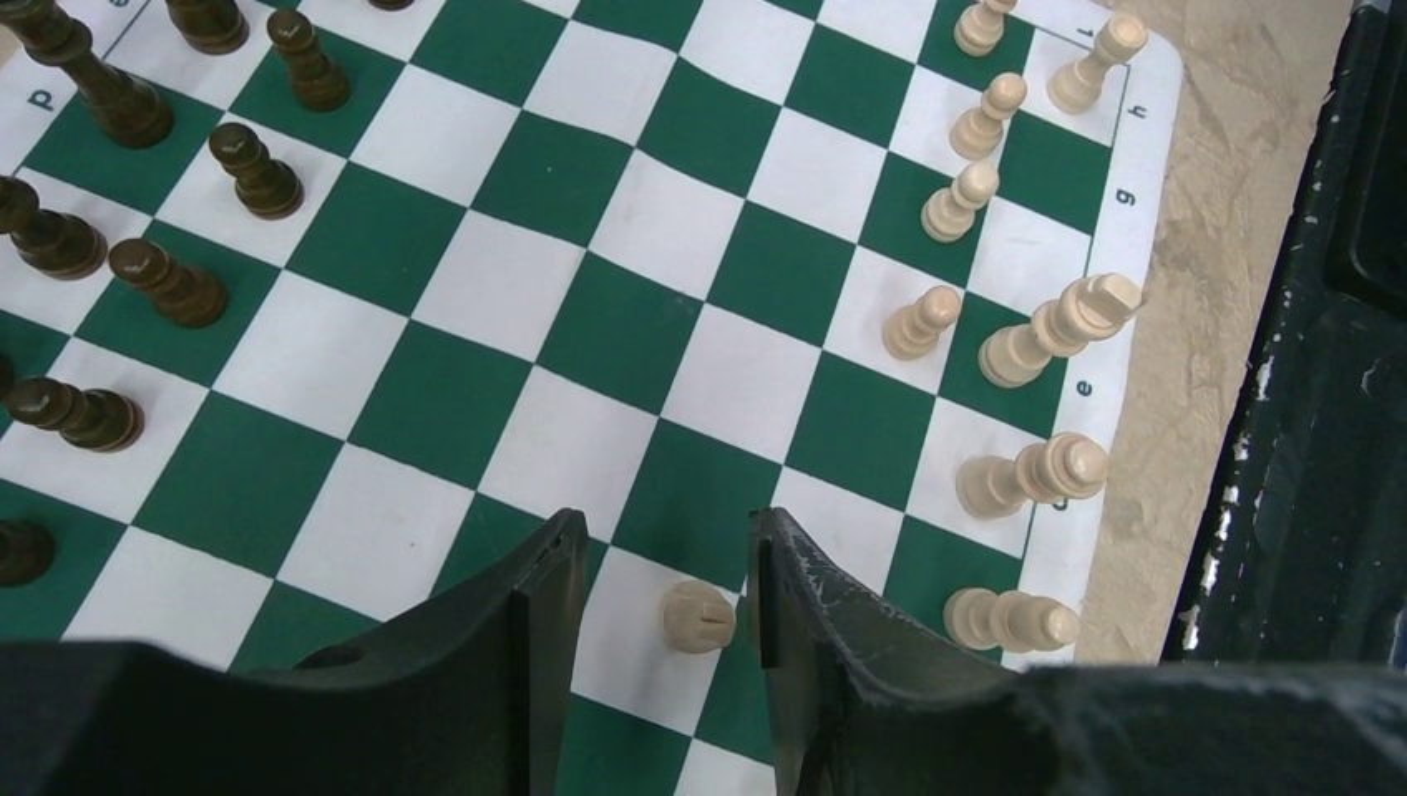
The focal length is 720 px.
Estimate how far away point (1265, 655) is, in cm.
20.3
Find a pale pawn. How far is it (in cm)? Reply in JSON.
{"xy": [921, 322], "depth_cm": 19.3}
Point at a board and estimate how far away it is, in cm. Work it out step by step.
Location: (593, 264)
Opposite edges: (131, 397), (1122, 397)
Apparent size = 1122 - 131 = 991 px
Actual size: about 27.6 cm
Distance = focal length * actual size / apparent size = 720 * 27.6 / 991 = 20.1 cm
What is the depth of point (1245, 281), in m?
0.240
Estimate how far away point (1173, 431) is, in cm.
22.1
